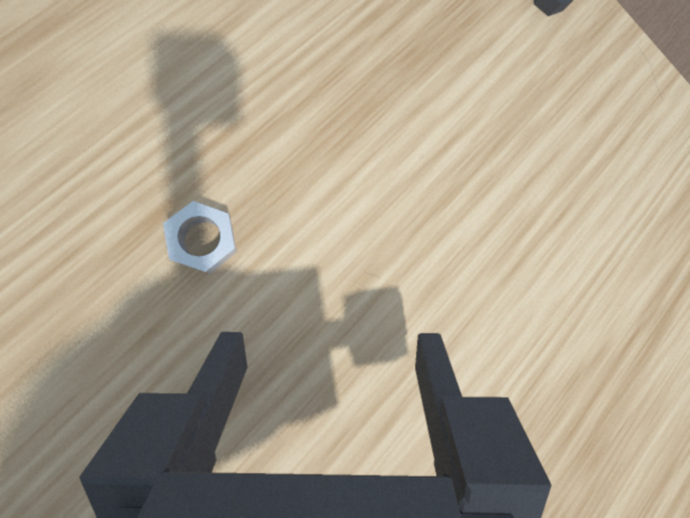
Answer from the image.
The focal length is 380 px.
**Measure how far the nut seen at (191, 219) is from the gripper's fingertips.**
79 mm

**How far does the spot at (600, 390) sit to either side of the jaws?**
Right by 140 mm

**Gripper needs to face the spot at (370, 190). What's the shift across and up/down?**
Right by 17 mm, up by 52 mm

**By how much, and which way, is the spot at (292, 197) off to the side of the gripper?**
Left by 20 mm

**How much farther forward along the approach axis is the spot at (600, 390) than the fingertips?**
32 mm

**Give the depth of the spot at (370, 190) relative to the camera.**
186 mm

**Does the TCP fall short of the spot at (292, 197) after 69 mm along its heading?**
No

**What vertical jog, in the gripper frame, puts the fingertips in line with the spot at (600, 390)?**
Down by 49 mm

